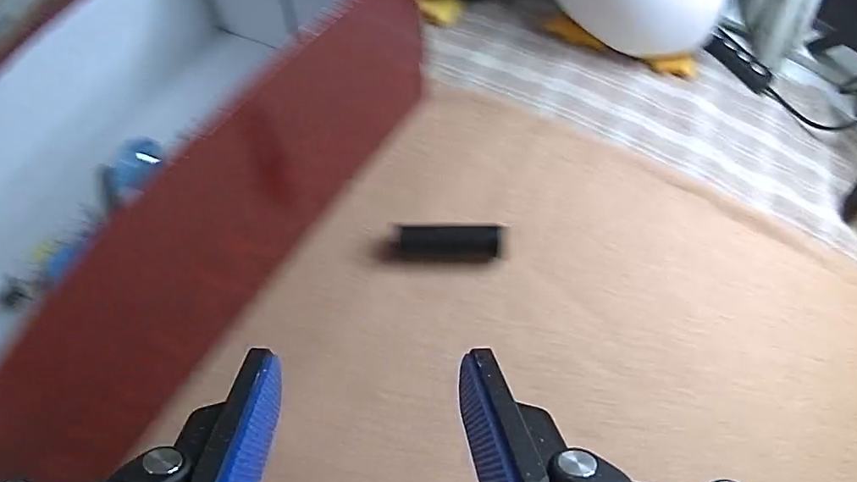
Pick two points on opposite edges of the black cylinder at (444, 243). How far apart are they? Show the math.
Actual span ≈ 5.3 cm
Edge pixels: (389, 243), (503, 243)
Span in the image = 503 − 389 = 114 px
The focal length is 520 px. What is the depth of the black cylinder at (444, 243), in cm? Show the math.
Depth = focal length × actual span ÷ span in the image = 520 × 5.3 ÷ 114 = 24.2 cm
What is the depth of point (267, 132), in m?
0.201
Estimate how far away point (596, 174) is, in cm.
26.5
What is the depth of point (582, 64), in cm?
31.4
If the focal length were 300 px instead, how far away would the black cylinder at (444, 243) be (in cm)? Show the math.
Depth = focal length × actual span ÷ span in the image = 300 × 5.3 ÷ 114 = 13.9 cm
